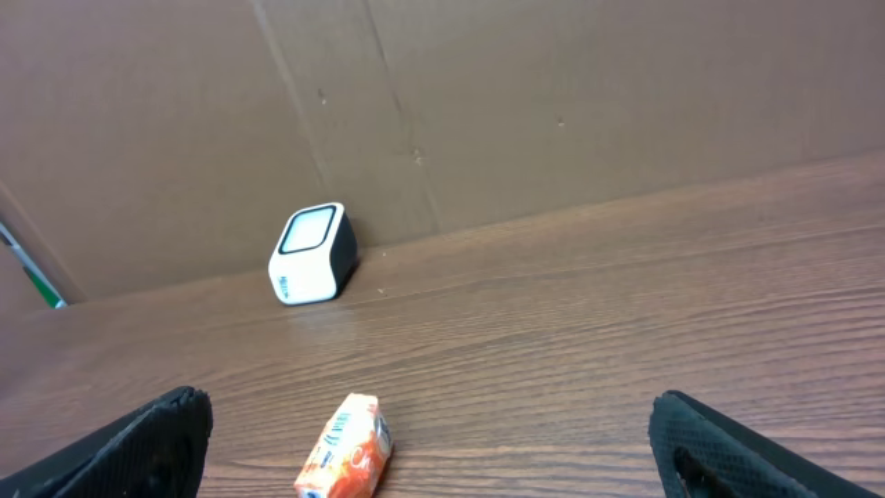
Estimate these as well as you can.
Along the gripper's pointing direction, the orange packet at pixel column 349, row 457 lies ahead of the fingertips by 127 mm.
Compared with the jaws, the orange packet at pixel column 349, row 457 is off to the left.
